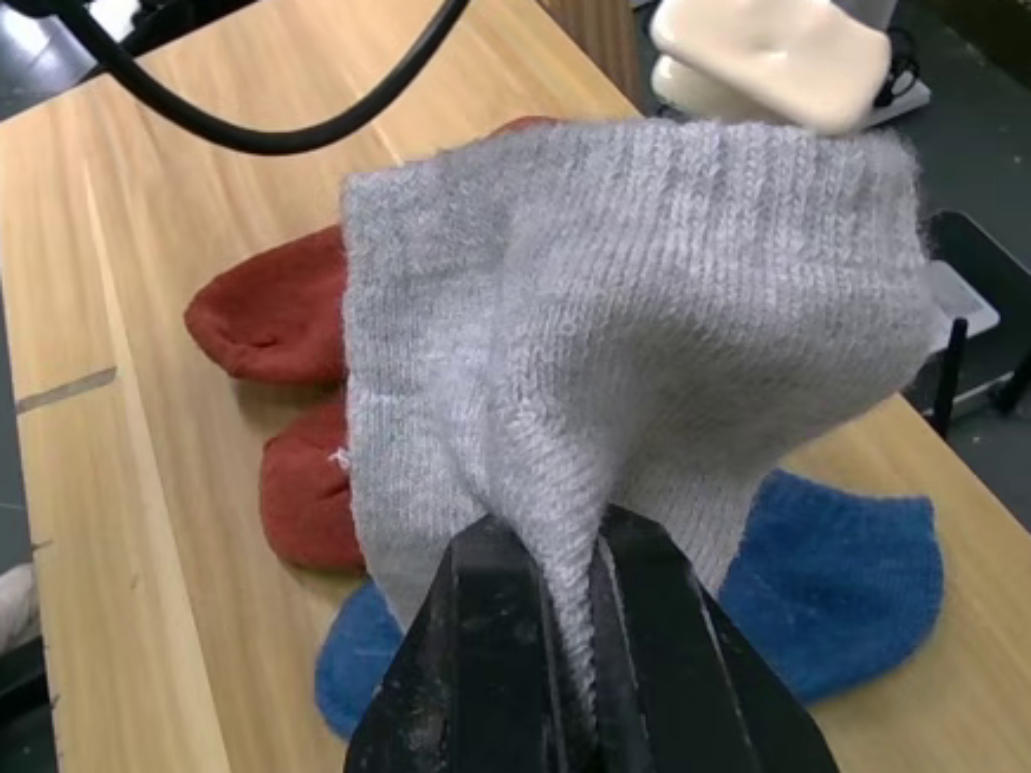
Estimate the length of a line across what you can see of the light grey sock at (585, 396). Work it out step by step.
True span ≈ 6.1 cm
Edges: (347, 401), (898, 390)
Apparent span = √((898 - 347)² + (401 - 390)²) = 551 px
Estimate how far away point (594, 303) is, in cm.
8.4
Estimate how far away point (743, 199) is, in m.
0.082
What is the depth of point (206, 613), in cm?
29.4
